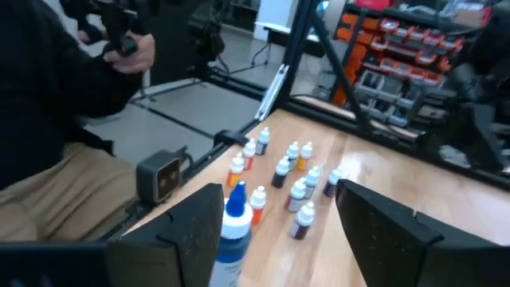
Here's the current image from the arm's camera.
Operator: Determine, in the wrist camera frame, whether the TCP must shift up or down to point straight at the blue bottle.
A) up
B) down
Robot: B)
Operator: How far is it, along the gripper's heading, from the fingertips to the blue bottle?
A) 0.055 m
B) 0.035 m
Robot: A)
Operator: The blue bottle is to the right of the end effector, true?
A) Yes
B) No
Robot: B)
